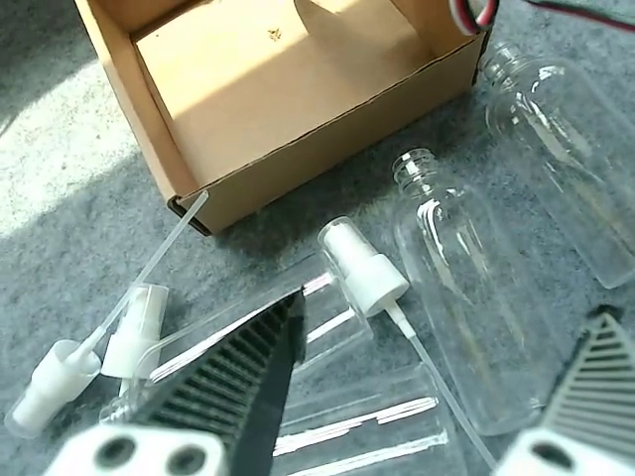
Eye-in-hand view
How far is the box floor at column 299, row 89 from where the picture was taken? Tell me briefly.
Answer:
Roughly 9.4 inches.
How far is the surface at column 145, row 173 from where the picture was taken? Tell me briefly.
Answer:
Roughly 9.5 inches.
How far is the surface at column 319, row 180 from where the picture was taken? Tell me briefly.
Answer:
Roughly 8.6 inches.
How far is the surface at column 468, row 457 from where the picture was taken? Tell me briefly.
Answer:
Roughly 6.7 inches.
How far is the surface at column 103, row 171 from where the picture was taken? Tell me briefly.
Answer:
Roughly 9.7 inches.
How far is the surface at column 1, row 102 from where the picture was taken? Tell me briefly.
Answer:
Roughly 10.9 inches.
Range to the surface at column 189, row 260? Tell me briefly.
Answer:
That's 8.6 inches.
